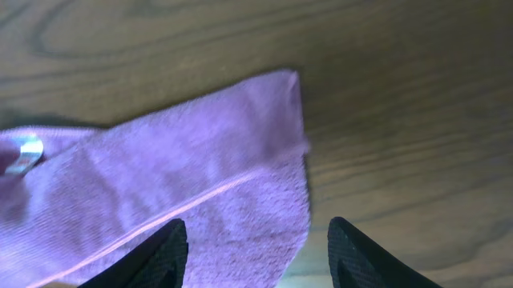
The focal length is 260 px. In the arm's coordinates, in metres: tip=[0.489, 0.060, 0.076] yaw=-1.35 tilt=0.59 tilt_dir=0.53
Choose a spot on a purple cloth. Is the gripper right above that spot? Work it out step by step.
Purple cloth: pixel (198, 163)
Spot straight below the gripper: (278, 210)
Error right in the image ≈ -0.058 m
Error up in the image ≈ 0.031 m
Image right, in the arm's axes = (cos(yaw), sin(yaw)) = (cos(-1.35), sin(-1.35)) = (0.219, -0.976)
Image up, in the arm's axes = (-sin(yaw), cos(yaw)) = (0.976, 0.219)
Move = error right * image right + error up * image up = -0.058 * (0.219, -0.976) + 0.031 * (0.976, 0.219) = (0.018, 0.063) m
New position = tip + move = (0.489, 0.060) + (0.018, 0.063) = (0.507, 0.123) m
Length of the move = sqrt(0.018^2 + 0.063^2) = 0.066 m
Lined up (within 0.02 m)? 0.066 >= 0.02, so no
